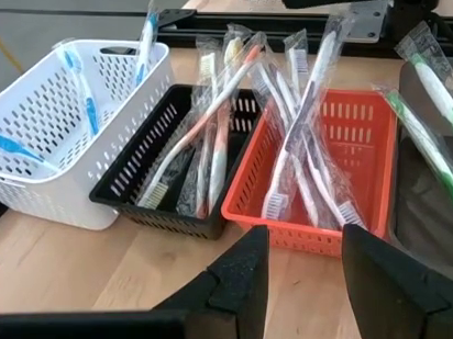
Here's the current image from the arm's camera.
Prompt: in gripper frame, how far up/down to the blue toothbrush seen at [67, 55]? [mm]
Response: 46 mm up

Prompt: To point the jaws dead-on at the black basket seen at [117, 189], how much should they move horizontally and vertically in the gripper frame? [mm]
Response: 142 mm left; 60 mm down

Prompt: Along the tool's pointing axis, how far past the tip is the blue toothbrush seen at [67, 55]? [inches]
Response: ~12.2 in

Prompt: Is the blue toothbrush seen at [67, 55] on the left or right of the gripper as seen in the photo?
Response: left

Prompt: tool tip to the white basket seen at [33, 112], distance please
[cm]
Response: ~38.1 cm

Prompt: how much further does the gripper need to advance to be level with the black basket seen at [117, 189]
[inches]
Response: ~7.3 in

